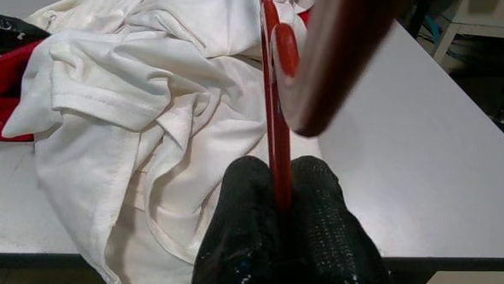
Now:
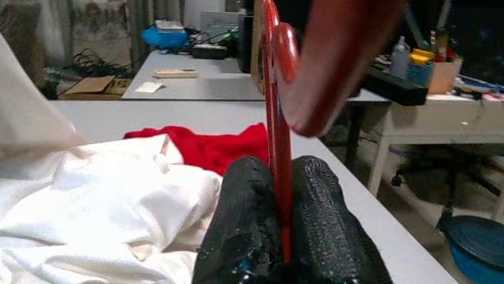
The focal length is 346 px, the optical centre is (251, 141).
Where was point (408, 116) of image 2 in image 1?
[489, 0]
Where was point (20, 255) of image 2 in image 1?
[88, 45]
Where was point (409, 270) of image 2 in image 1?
[472, 138]
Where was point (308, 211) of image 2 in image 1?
on the gripper
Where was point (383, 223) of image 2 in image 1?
[449, 94]
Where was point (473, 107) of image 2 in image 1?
out of view
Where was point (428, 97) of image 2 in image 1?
out of view
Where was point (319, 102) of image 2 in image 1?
on the gripper
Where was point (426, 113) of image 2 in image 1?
out of view
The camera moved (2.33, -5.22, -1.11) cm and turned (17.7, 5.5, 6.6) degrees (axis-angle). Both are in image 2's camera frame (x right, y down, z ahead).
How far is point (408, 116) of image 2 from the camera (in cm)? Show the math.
In image 1: (489, 0)
Lens distortion: small
Without the rotation = (489, 0) rotated by (-17.7, -5.5, -6.6) degrees = (418, 97)
Disparity in y = 97 - 116 = -19 px
Pixels from centre = 97 - 141 = -44 px
Depth = (focal length * move down - pixels from centre * move ahead) / disparity = (346 * (-5.22) - (-44) * (-1.11)) / (-19) = (-1806.12 - 48.84) / (-19) = -1854.96 / (-19) = 97.6 cm
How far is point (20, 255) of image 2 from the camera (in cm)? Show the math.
In image 1: (88, 45)
Lens distortion: small
Without the rotation = (88, 45) rotated by (-17.7, -5.5, -6.6) degrees = (47, 174)
Disparity in y = 174 - 255 = -81 px
Pixels from centre = 174 - 141 = 33 px
Depth = (focal length * move down - pixels from centre * move ahead) / disparity = (346 * (-5.22) - 33 * (-1.11)) / (-81) = (-1806.12 - (-36.63)) / (-81) = -1769.49 / (-81) = 21.8 cm
